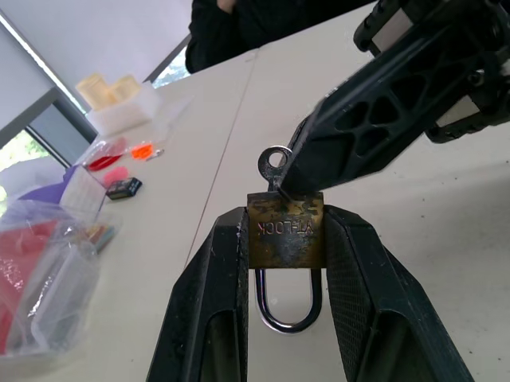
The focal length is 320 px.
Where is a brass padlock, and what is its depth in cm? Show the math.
Pixel: (285, 236)
Edges: (285, 198), (286, 267)
Size in the image = √((286 - 285)² + (267 - 198)²) = 69 px
Actual size ≈ 2.1 cm
Depth = focal length × actual size / size in the image = 320 × 2.1 / 69 = 9.7 cm
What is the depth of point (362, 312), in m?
0.062
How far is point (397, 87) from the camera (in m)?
0.088
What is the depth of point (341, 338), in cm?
7.6
